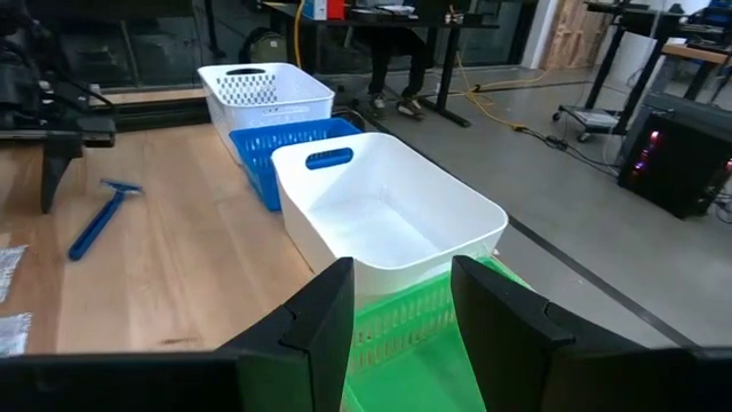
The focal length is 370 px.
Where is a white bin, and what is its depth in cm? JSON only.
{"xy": [380, 210], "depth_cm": 42.9}
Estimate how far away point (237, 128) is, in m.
0.457
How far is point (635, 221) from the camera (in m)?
2.121
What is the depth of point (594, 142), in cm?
309.7
